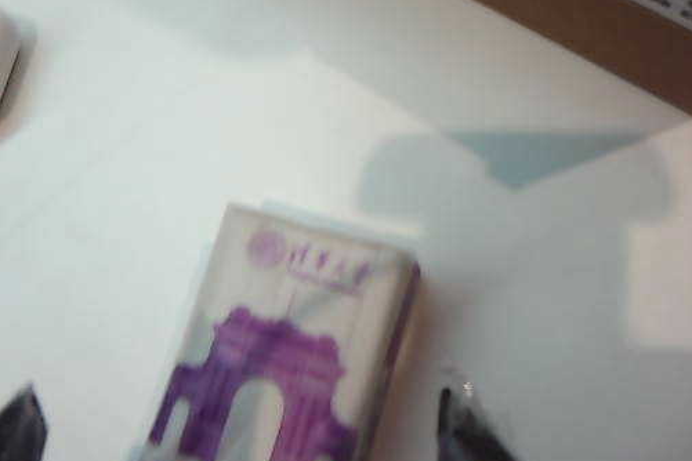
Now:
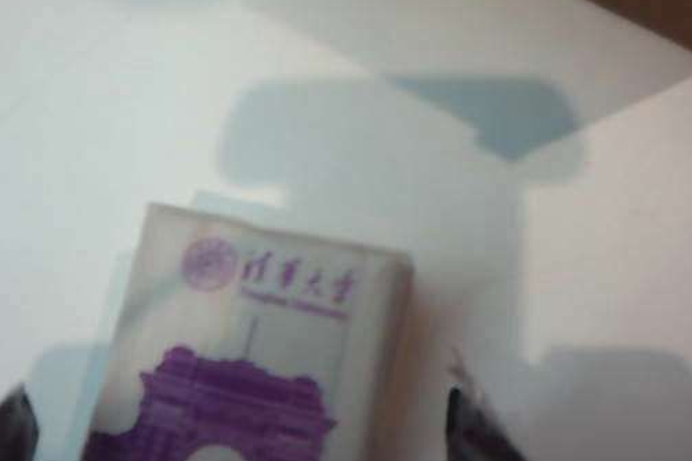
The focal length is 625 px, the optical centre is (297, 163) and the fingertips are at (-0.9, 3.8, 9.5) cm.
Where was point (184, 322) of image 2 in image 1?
[245, 290]
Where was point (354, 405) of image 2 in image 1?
[361, 361]
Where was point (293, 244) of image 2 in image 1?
[326, 240]
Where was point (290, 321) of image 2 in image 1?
[320, 295]
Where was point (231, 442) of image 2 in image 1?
[271, 378]
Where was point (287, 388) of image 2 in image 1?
[314, 343]
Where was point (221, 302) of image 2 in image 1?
[272, 278]
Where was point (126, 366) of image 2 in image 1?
[204, 318]
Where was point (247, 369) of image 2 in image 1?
[287, 327]
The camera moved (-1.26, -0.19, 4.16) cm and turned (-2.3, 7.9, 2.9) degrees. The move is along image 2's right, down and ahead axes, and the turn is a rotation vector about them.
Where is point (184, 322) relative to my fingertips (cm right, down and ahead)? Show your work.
Match in image 1: (245, 290)
Lens distortion: small
Without the rotation = (245, 290) rotated by (2.3, -7.9, -2.9) degrees = (163, 271)
Shift in y = 271 − 322 = -51 px
Pixels from centre = 271 − 163 = 108 px
Depth = (focal length × move down − pixels from centre × move ahead) ÷ shift = (625 × (-0.19) − 108 × 4.16) ÷ (-51) = (-118.75 − 449.28) ÷ (-51) = -568.03 ÷ (-51) = 11.1 cm
Right of the camera = (x − centre x) × depth ÷ focal length = (184 − 297) × 11.1 ÷ 625 = -2.0 cm
Down from the camera = (y − centre y) × depth ÷ focal length = (322 − 163) × 11.1 ÷ 625 = 2.8 cm
Offset = (right, down, depth) − fingertips = (-2.0, 2.8, 11.1) − (-0.9, 3.8, 9.5) = (-1.1, -1.0, 1.6) cm
Between the fingers? no
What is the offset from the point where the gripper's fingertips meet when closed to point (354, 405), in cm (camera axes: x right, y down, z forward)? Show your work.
Match in image 1: (361, 361)
Lens distortion: small
Without the rotation = (361, 361) rotated by (2.3, -7.9, -2.9) degrees = (284, 331)
Shift in y = 331 − 405 = -74 px
Pixels from centre = 331 − 163 = 168 px
Depth = (focal length × move down − pixels from centre × move ahead) ÷ shift = (625 × (-0.19) − 168 × 4.16) ÷ (-74) = (-118.75 − 698.88) ÷ (-74) = -817.63 ÷ (-74) = 11.0 cm
Right of the camera = (x − centre x) × depth ÷ focal length = (354 − 297) × 11.0 ÷ 625 = 1.0 cm
Down from the camera = (y − centre y) × depth ÷ focal length = (405 − 163) × 11.0 ÷ 625 = 4.3 cm
Offset = (right, down, depth) − fingertips = (1.0, 4.3, 11.0) − (-0.9, 3.8, 9.5) = (1.9, 0.5, 1.5) cm
Between the fingers? maybe
